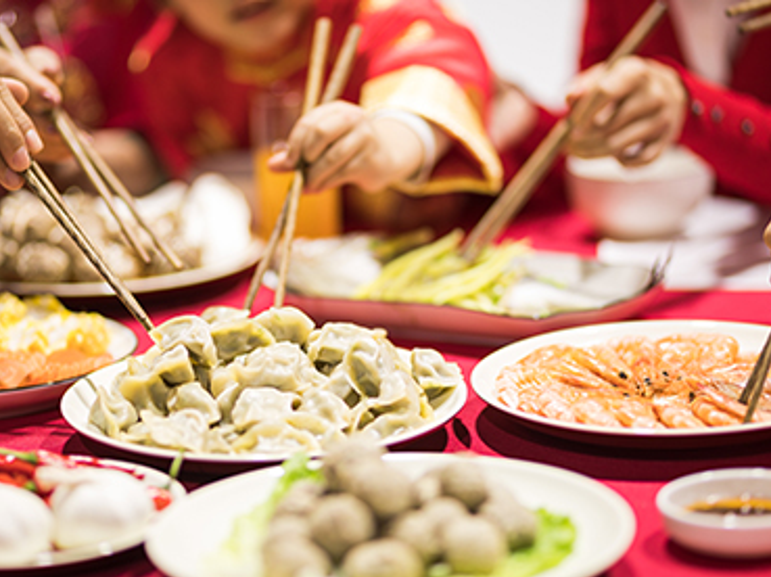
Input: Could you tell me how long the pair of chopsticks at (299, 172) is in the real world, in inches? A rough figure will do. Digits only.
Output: 9
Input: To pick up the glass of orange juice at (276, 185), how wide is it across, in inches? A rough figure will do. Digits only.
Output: 3
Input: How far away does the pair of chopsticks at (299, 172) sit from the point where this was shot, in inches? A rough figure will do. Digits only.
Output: 41
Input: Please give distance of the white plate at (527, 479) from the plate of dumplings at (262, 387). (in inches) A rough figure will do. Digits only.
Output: 7
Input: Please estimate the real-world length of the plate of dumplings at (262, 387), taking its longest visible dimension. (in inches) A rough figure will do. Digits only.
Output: 9
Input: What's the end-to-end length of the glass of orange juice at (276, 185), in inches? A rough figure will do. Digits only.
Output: 6
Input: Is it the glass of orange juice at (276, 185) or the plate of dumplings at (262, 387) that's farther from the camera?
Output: glass of orange juice
